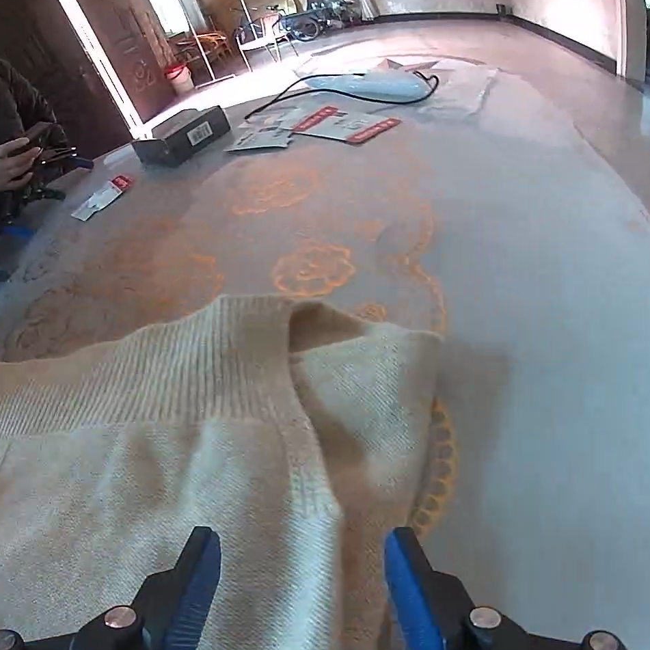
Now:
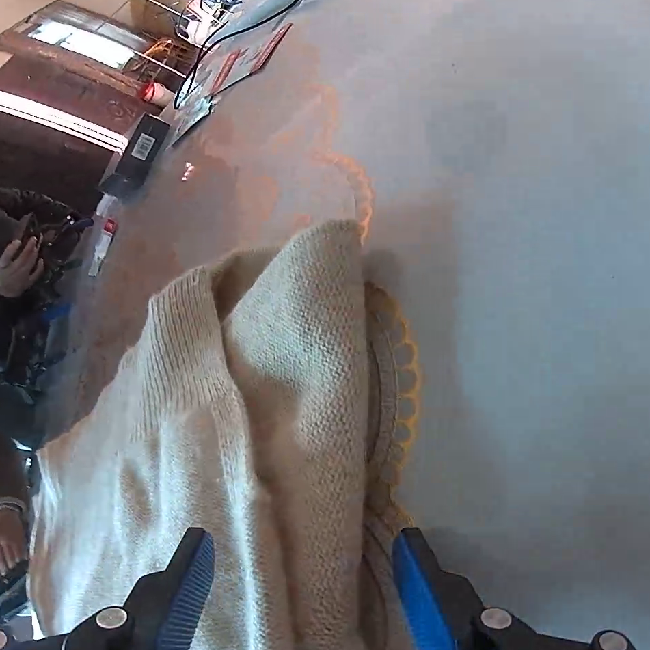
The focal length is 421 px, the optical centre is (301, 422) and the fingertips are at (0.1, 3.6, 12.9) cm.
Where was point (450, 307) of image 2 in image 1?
[488, 432]
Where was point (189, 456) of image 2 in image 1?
[254, 460]
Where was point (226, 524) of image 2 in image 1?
[285, 534]
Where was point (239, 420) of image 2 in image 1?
[314, 449]
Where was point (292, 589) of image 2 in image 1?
[346, 600]
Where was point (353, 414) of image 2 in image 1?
[413, 482]
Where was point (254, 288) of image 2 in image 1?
[342, 345]
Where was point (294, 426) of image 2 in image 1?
[362, 472]
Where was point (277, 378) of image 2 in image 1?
[347, 428]
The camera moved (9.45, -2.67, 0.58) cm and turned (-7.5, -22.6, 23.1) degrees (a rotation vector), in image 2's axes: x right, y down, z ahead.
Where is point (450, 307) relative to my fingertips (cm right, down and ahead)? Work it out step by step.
Same point in image 1: (488, 432)
Lens distortion: noticeable, but triangulation still works here
With the camera's turn undone = (488, 432) rotated by (7.5, 22.6, -23.1) degrees = (717, 230)
Parallax in x = 717 − 450 = 267 px
Pixels from centre = 717 − 301 = 416 px
Depth = (focal length × move right − pixels from centre × move ahead) / parallax = (421 × 9.45 − 416 × 0.58) / 267 = (3978.45 − 241.28) / 267 = 3737.17 / 267 = 14.0 cm
Right of the camera ≈ 5.4 cm
Down from the camera ≈ -4.1 cm
From the fingertips = (right, down, depth) − fingertips = (5.4, -4.1, 14.0) − (0.1, 3.6, 12.9) = (5.3, -7.7, 1.1) cm
If I closed now, would that point be between the fingertips? no
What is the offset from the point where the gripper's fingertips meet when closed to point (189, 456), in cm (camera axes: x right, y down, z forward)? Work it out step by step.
Same point in image 1: (254, 460)
Lens distortion: small
With the camera's turn undone = (254, 460) rotated by (7.5, 22.6, -23.1) degrees = (427, 388)
Parallax in x = 427 − 189 = 238 px
Pixels from centre = 427 − 301 = 126 px
Depth = (focal length × move right − pixels from centre × move ahead) / parallax = (421 × 9.45 − 126 × 0.58) / 238 = (3978.45 − 73.08) / 238 = 3905.37 / 238 = 16.4 cm
Right of the camera ≈ -4.5 cm
Down from the camera ≈ 1.4 cm
From the fingertips = (right, down, depth) − fingertips = (-4.5, 1.4, 16.4) − (0.1, 3.6, 12.9) = (-4.6, -2.2, 3.5) cm
If I closed now, would that point be between the fingertips? no
